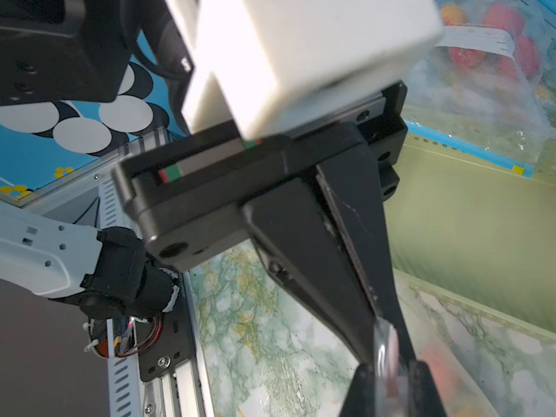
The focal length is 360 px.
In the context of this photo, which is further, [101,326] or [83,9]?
[101,326]

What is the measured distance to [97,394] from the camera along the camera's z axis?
56.4 centimetres

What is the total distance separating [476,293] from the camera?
405 mm

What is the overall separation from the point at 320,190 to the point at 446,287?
372mm

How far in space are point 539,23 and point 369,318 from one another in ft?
2.176

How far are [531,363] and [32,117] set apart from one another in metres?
0.796

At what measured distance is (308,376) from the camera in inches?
17.84

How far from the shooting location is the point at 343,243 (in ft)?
0.385

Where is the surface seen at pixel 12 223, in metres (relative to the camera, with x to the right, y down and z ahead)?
(-0.235, 0.010, 0.418)

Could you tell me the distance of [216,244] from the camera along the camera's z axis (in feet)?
0.450

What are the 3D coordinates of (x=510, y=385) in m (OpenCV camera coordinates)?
(0.254, 0.185, 0.357)

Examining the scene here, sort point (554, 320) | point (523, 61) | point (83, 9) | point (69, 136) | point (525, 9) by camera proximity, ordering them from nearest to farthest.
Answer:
point (83, 9) → point (554, 320) → point (523, 61) → point (525, 9) → point (69, 136)

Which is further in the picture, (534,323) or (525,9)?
(525,9)

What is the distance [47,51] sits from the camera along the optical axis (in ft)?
0.546

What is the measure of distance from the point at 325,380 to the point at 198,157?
38.9 centimetres

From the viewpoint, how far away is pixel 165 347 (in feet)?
1.771

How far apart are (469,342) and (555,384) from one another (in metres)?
0.096

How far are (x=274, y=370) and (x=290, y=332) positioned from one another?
44 mm

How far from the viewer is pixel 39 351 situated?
63.1cm

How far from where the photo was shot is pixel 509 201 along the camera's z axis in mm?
430

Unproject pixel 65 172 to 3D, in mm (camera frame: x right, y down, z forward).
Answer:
(-370, -67, 791)

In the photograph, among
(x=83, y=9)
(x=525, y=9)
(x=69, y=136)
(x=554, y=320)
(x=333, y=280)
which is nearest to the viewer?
(x=333, y=280)

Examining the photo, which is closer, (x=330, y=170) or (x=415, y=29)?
(x=415, y=29)
